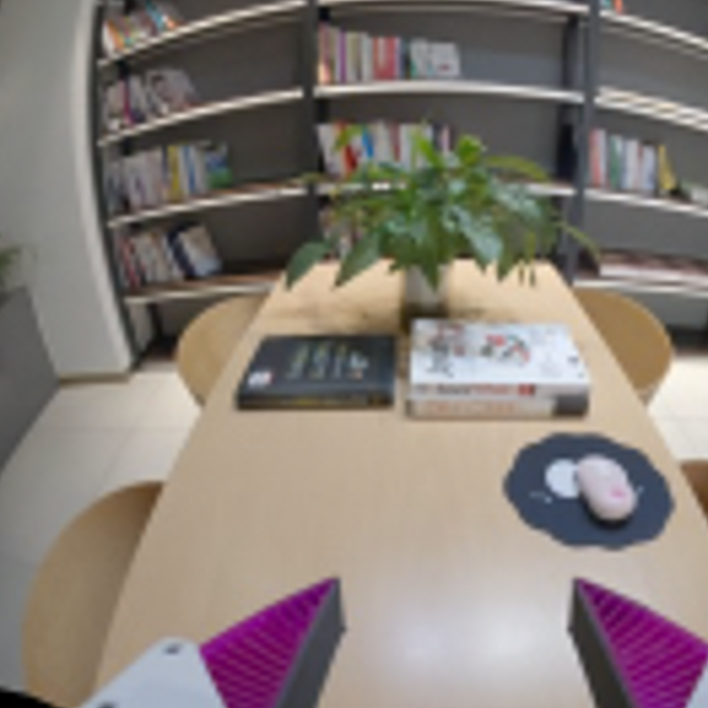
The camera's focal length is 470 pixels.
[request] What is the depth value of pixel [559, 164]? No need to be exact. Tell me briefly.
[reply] Maybe 7 feet.
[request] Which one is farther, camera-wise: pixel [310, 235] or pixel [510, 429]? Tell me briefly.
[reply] Pixel [310, 235], by depth.
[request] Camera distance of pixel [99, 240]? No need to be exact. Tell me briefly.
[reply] Maybe 7 feet.
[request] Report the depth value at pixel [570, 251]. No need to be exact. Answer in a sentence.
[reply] Pixel [570, 251] sits about 6 feet away.
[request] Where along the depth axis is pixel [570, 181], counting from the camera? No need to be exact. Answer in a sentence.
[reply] The camera is 6 feet from pixel [570, 181].
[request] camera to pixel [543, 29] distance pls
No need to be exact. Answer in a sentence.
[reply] Its depth is about 6 feet.
